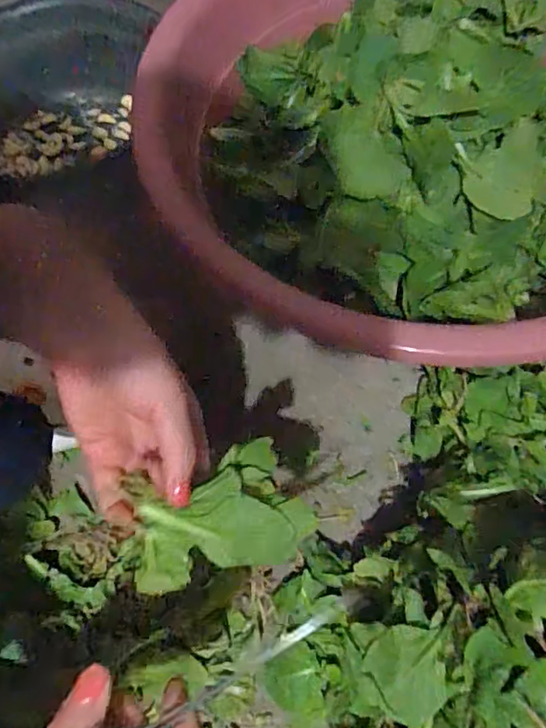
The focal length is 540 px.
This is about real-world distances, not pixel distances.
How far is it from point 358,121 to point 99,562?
1.259 ft

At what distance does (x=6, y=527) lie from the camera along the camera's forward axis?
45.3 centimetres

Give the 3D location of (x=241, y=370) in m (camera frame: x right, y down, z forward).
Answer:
(-0.027, 0.005, 0.500)

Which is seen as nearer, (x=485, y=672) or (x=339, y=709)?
(x=485, y=672)

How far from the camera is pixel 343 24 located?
0.485 meters

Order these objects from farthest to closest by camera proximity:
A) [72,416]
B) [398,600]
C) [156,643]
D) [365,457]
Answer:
[365,457] > [156,643] > [398,600] > [72,416]

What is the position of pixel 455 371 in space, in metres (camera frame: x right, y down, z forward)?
(0.144, 0.005, 0.419)

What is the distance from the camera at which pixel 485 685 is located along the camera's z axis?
0.854 feet

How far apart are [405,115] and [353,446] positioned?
0.264 metres

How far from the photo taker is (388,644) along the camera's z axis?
0.323 m

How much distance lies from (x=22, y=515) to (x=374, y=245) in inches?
13.87

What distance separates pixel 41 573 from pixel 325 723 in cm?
23.4

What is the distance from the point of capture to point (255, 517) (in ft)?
0.953

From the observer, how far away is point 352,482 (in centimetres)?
45.3

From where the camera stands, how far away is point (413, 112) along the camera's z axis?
0.350 metres

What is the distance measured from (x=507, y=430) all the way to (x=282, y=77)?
1.244 feet

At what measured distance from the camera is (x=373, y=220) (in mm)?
384

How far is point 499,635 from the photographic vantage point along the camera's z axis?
0.272 metres

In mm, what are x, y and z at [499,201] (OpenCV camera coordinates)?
(158, -113, 367)

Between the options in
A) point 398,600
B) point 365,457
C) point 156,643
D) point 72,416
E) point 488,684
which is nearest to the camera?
point 488,684

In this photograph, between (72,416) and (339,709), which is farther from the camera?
(339,709)

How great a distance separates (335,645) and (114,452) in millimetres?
215
